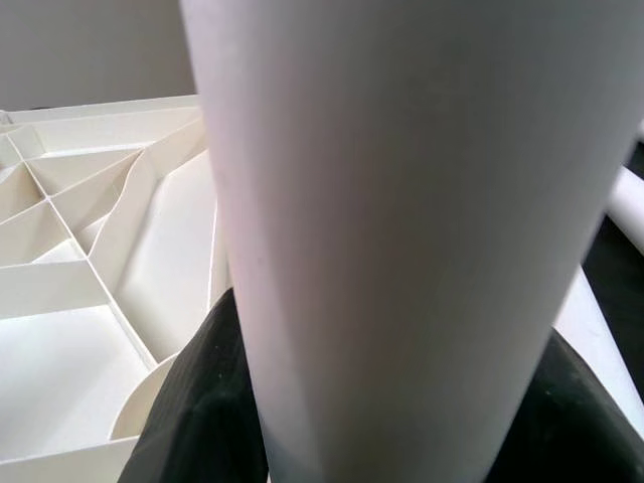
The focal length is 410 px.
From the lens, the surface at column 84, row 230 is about 27 centimeters away.
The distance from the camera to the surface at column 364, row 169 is 5 centimeters.
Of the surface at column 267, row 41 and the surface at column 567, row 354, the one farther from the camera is the surface at column 567, row 354.
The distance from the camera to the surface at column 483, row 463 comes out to 6 centimeters.
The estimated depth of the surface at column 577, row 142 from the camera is 4 centimeters.
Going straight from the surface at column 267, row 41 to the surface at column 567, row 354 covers 6 centimeters.
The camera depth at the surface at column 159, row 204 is 29 centimeters.
